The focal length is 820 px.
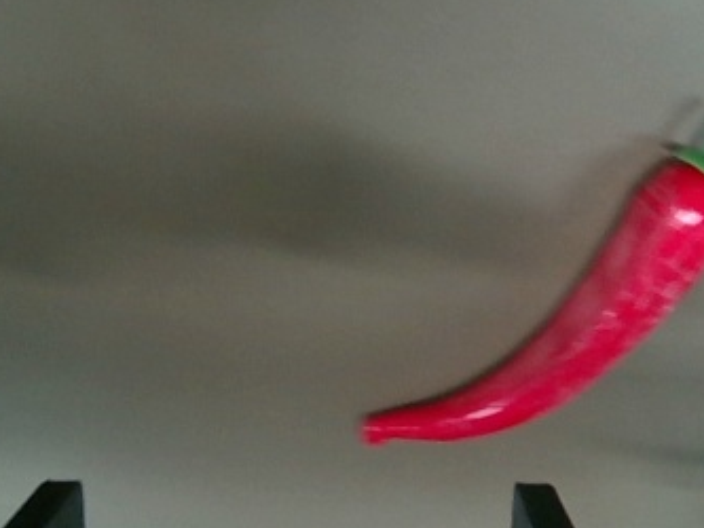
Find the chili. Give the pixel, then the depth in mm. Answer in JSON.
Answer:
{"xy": [576, 317], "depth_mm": 301}

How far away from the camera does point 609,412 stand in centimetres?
34.4

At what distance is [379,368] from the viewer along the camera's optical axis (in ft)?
1.001

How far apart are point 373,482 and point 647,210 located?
0.506ft

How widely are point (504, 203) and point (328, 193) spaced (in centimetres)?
6.0

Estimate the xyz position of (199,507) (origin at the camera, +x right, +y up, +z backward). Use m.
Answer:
(-0.060, -0.095, -0.330)

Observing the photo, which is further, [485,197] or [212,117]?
[485,197]

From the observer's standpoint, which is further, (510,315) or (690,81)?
(510,315)

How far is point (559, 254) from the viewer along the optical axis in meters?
0.291

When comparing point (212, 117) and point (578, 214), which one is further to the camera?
point (578, 214)

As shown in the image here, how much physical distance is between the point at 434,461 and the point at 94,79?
20.5cm

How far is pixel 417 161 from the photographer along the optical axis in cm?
25.7

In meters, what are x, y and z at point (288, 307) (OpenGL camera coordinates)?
(-0.021, -0.014, -0.281)

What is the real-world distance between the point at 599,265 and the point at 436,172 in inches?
3.02

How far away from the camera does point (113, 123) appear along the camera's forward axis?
23.1cm

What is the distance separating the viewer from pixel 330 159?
251 millimetres

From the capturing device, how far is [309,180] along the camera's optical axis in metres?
0.254

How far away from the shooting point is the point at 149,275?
263 millimetres
